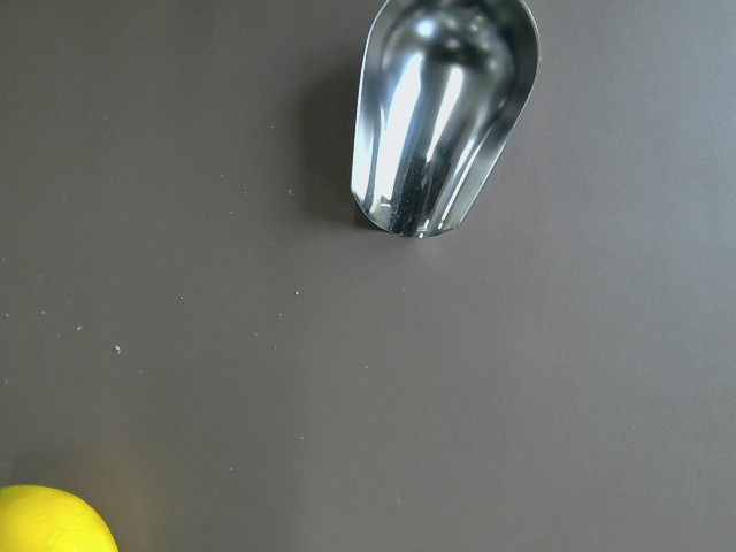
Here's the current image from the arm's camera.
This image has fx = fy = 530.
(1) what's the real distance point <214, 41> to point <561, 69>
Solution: 223 millimetres
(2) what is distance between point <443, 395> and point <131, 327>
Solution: 196 millimetres
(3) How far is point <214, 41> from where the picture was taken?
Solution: 341 millimetres
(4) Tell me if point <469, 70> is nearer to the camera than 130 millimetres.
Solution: no
